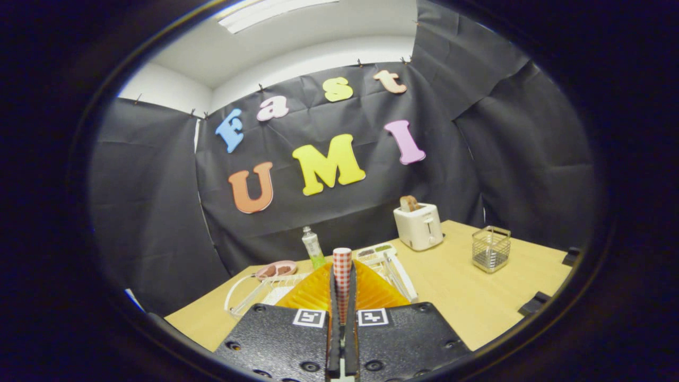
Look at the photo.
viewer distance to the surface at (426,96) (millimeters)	866
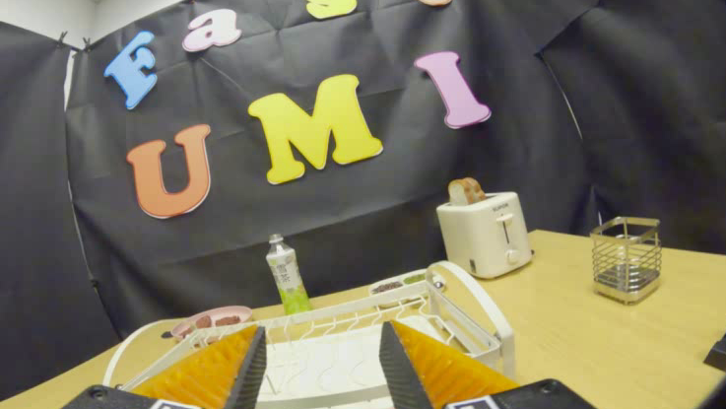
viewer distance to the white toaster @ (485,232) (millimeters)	569
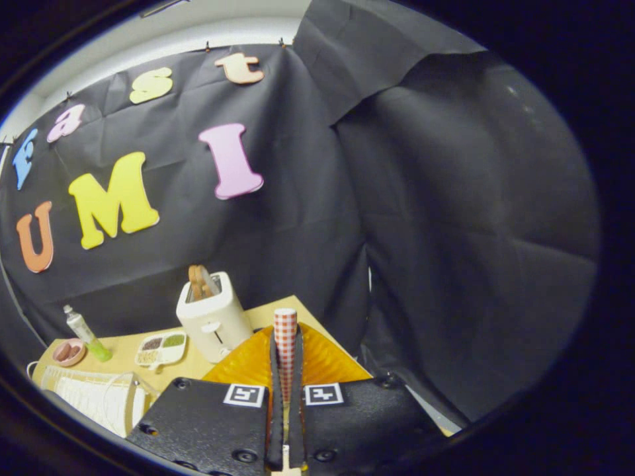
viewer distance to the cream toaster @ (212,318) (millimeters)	317
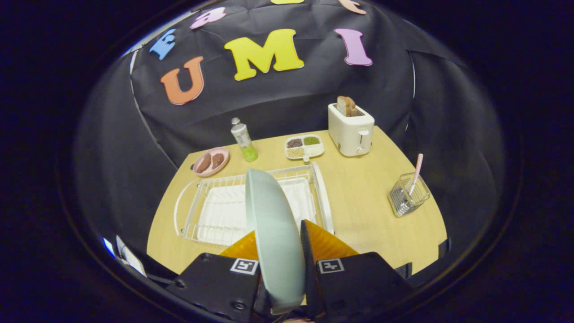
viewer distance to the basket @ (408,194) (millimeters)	272
